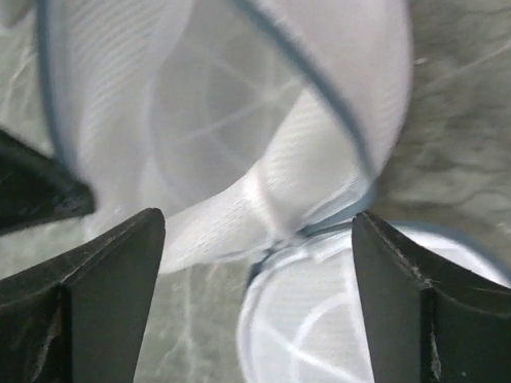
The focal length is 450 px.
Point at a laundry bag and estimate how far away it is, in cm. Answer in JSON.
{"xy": [223, 27], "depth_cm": 22.8}
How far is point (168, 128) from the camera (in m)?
0.23
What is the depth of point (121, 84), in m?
0.21
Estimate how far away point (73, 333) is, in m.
0.08
